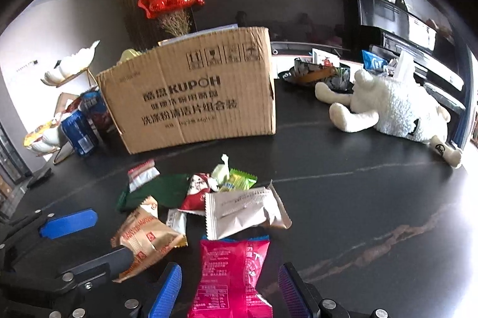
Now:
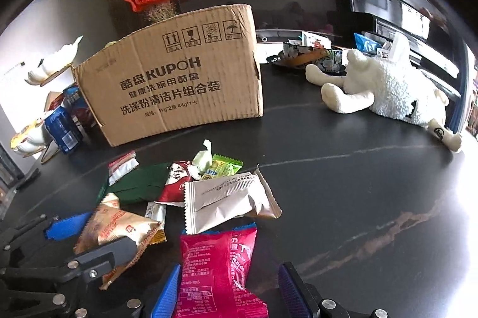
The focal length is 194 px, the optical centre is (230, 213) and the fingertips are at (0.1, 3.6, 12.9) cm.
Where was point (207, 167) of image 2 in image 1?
[224, 180]
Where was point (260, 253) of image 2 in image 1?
[272, 261]
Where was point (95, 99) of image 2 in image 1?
[117, 107]
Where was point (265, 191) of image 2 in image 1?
[278, 204]
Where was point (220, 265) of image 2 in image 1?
[237, 269]
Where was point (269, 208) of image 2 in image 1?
[281, 219]
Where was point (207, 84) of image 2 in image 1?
[225, 102]
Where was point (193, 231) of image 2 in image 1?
[214, 237]
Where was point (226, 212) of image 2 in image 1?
[243, 222]
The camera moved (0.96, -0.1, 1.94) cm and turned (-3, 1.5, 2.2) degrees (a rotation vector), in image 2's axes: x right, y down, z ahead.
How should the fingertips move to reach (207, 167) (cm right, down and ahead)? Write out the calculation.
Same point in image 1: (224, 180)
Lens distortion: too large to triangulate
Depth ≈ 18.1 cm
Right of the camera = (x - centre x) * depth / focal length = (207 - 230) * 18.1 / 194 = -2.1 cm
Down from the camera = (y - centre y) * depth / focal length = (167 - 213) * 18.1 / 194 = -4.3 cm
From the fingertips = (right, down, depth) - fingertips = (-2.1, -4.3, 18.1) - (0.1, 3.6, 12.9) = (-2.2, -7.9, 5.2) cm
Is that point where the fingertips would close? no
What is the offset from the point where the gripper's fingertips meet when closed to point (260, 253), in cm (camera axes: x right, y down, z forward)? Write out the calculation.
Same point in image 1: (272, 261)
Lens distortion: small
Corrected for the turn = (272, 261) rotated by (3, -1.5, -2.2) degrees = (268, 249)
Shift in x = 268 - 260 = 8 px, too small to triangulate
Depth ≈ 13.7 cm
Right of the camera = (x - centre x) * depth / focal length = (260 - 230) * 13.7 / 194 = 2.1 cm
Down from the camera = (y - centre y) * depth / focal length = (253 - 213) * 13.7 / 194 = 2.8 cm
From the fingertips = (right, down, depth) - fingertips = (2.1, 2.8, 13.7) - (0.1, 3.6, 12.9) = (2.0, -0.8, 0.8) cm
Is that point where the fingertips would close? maybe
